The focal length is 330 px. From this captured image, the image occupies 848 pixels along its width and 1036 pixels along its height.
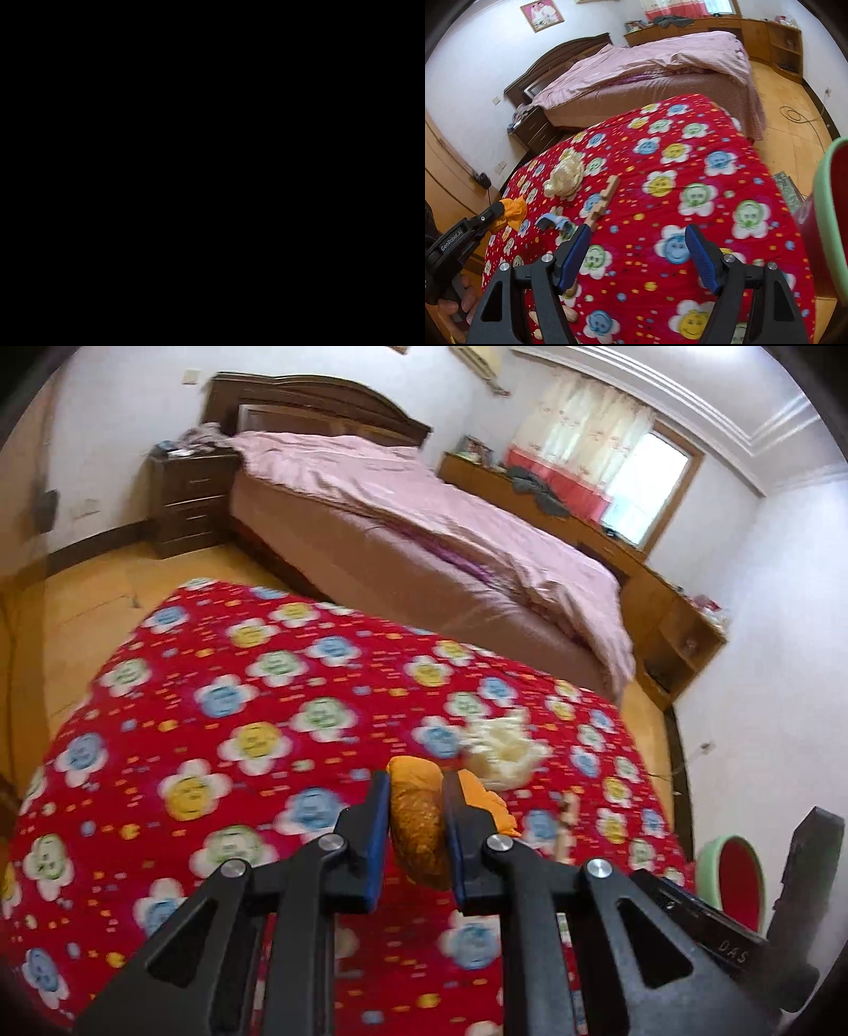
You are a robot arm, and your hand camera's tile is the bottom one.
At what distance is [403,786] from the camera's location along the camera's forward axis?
116 millimetres

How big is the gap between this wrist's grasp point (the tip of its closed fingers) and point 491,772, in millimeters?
74

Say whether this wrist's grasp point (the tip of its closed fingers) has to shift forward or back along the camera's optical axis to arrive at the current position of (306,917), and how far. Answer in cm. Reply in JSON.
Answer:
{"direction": "back", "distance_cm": 8.0}

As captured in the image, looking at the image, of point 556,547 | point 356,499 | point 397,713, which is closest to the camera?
point 397,713

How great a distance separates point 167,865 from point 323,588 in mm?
1142

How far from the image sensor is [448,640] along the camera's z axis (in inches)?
13.45

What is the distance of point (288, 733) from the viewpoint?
198mm

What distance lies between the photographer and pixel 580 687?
0.806 metres

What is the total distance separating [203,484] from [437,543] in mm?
1193

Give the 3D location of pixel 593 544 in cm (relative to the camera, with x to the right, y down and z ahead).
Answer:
(162.1, -142.2, 249.6)

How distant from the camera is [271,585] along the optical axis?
124.2cm

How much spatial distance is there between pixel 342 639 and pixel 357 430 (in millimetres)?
2369

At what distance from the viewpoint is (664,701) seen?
2028 millimetres

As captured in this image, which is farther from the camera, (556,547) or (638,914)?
(556,547)

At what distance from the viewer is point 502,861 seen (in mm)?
70

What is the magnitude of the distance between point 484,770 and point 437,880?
0.345 ft

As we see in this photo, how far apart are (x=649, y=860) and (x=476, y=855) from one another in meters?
0.276

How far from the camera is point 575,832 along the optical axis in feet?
0.733

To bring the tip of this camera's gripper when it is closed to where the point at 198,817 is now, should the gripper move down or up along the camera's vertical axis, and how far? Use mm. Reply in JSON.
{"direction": "down", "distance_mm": 28}

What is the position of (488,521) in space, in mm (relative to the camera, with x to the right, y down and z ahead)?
(343, -872, 1429)

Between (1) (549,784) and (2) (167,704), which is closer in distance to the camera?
(2) (167,704)

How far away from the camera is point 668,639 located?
2.052m

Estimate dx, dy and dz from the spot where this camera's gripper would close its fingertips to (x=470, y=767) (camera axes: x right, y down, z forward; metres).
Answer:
(0.031, 0.009, 0.069)

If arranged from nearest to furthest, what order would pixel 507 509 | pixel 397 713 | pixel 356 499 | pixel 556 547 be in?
pixel 397 713 → pixel 356 499 → pixel 556 547 → pixel 507 509

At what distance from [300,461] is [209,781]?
1.603 m

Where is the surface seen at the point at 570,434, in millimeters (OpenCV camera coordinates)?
(1543, -2675, 2257)

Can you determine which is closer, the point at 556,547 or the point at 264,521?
the point at 264,521
